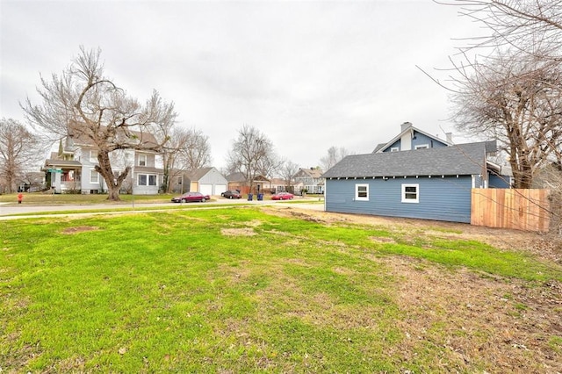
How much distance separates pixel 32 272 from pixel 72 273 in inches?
32.7

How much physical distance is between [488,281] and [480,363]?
3.21 meters

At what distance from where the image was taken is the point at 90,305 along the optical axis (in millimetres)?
3510

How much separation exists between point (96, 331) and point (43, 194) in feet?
131

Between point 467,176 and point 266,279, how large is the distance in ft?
45.3

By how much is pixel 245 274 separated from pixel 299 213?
11.2 metres

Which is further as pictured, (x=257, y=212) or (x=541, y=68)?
(x=257, y=212)

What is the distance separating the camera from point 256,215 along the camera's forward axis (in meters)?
14.4

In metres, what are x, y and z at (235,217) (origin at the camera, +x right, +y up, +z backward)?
(-2.54, -1.70, -13.38)

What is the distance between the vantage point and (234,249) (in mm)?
6844

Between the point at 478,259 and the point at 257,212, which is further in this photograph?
the point at 257,212

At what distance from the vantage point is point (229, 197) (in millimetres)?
37000

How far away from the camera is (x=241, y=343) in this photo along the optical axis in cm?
277

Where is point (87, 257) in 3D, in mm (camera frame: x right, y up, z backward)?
(-4610, -1683, -5672)

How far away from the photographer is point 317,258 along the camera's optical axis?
6.21m

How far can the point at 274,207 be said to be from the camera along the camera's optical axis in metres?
20.1

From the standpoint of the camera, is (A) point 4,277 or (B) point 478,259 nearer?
(A) point 4,277

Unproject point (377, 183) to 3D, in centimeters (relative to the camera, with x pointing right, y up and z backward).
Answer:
(668, 21, -1655)

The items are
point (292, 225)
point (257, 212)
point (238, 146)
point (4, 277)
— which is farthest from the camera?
point (238, 146)

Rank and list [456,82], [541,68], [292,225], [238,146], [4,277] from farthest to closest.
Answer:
[238,146]
[292,225]
[4,277]
[456,82]
[541,68]

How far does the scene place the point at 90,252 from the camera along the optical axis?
20.0 feet

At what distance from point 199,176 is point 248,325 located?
3862cm

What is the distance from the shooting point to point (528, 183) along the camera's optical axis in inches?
141
